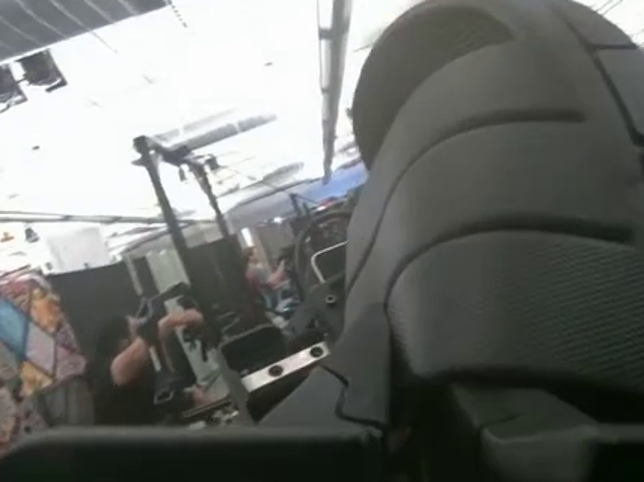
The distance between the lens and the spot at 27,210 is 4406 millimeters.
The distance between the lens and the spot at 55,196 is 4457 millimeters.
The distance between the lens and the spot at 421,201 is 100 millimeters.
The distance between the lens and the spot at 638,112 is 94 millimeters.
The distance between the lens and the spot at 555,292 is 76 millimeters.
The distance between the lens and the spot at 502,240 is 83 millimeters.
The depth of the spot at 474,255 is 84 millimeters.
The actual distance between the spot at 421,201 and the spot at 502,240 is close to 22 millimeters.
